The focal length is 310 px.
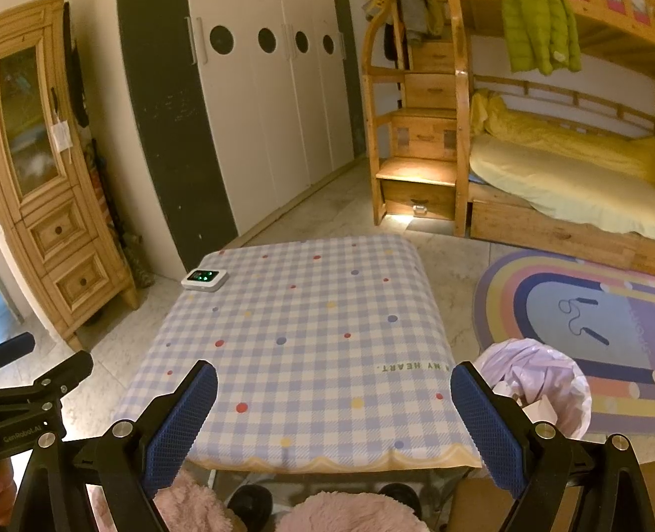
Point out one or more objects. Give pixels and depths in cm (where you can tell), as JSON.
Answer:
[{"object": "rainbow rug", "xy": [618, 337]}, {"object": "lilac bag", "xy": [541, 382], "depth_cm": 49.3}, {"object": "bunk bed", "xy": [579, 183], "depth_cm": 103.7}, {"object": "table", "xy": [300, 342], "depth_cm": 41.7}]

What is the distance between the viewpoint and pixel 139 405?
0.340 m

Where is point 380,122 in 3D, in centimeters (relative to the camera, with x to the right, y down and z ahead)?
(26.8, -74.2, 144.9)

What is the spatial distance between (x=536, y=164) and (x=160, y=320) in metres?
1.920

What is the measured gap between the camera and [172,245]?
1.262 m

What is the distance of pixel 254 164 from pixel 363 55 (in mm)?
815

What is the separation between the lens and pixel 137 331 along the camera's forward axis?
1.139 meters

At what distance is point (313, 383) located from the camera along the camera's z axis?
35.4 cm

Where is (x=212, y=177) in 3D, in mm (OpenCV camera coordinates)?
(-549, -427, 1356)

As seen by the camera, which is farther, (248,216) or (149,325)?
(248,216)

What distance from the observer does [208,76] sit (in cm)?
116.4

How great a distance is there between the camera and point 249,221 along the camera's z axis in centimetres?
164.8

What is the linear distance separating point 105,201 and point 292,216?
1.117 metres

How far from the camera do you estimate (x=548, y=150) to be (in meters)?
1.585

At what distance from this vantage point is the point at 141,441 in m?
0.061

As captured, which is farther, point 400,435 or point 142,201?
point 142,201

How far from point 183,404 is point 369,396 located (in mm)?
285
